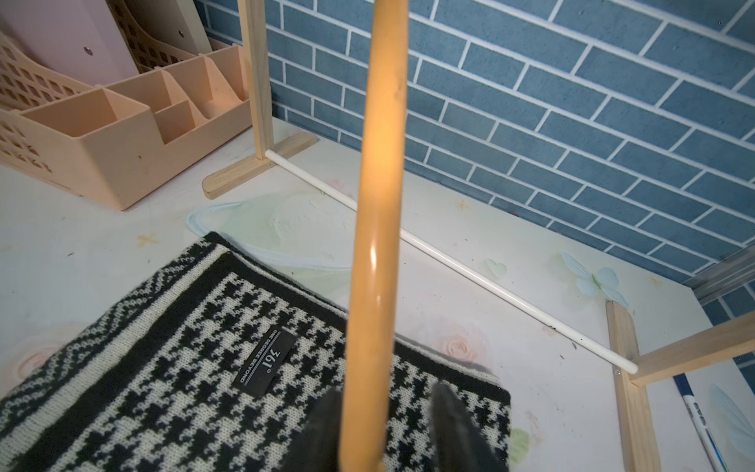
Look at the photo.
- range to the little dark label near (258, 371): 23 cm
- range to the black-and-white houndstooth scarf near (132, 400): 20 cm
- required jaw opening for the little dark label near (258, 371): 3 cm
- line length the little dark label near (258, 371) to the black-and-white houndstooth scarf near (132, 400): 9 cm
